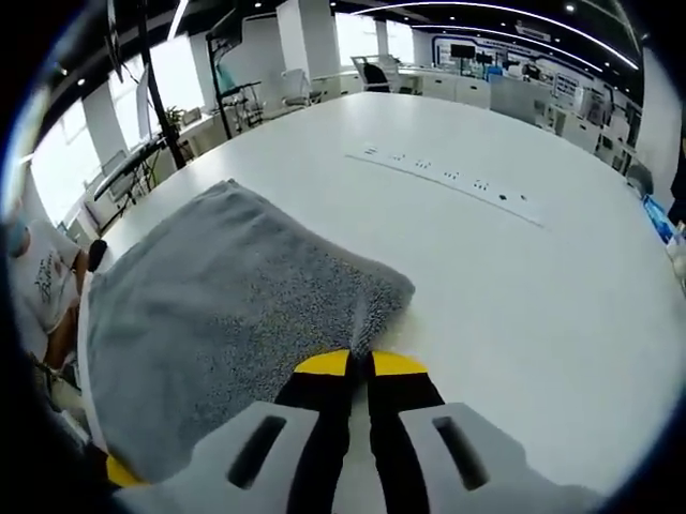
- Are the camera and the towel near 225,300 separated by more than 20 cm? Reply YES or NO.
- NO
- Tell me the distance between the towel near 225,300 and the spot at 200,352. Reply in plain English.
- It's about 4.6 cm.
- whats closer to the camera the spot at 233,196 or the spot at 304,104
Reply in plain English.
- The spot at 233,196 is closer.
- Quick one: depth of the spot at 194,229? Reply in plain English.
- Roughly 21.8 cm from the viewpoint.
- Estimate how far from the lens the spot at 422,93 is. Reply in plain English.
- Its depth is about 206.6 cm.
